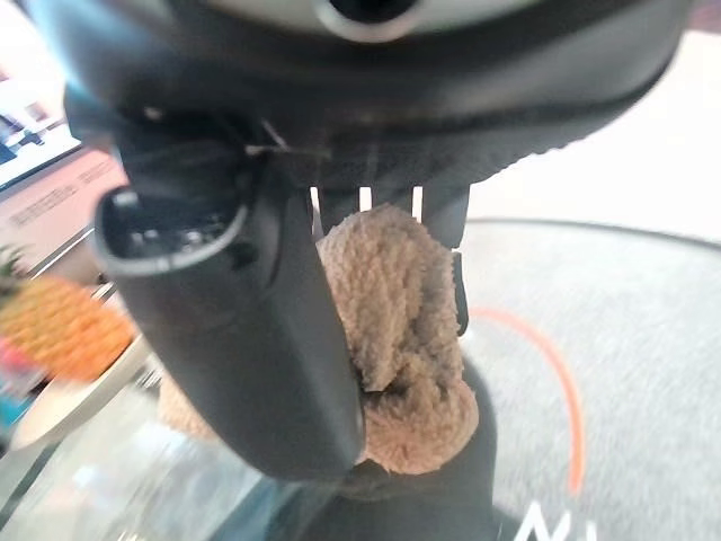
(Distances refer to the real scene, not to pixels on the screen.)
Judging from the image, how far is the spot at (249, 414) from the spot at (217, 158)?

0.044 metres.

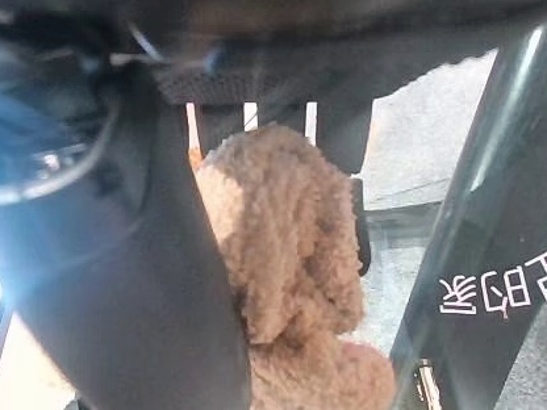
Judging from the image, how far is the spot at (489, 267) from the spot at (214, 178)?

0.213 metres.

